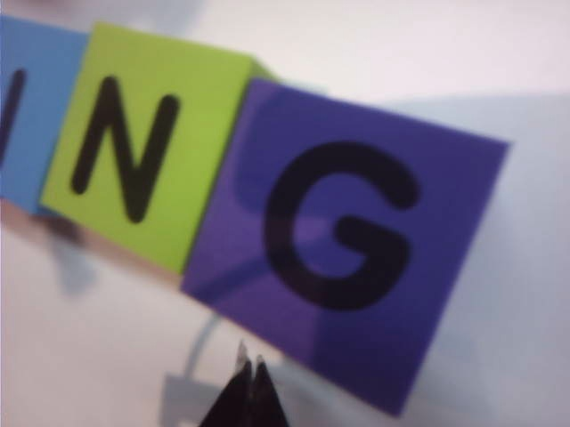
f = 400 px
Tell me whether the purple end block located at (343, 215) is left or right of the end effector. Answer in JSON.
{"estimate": "right"}
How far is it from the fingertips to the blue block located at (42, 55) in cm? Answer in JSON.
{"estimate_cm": 10.2}
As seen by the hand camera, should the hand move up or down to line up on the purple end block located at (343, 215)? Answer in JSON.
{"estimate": "up"}
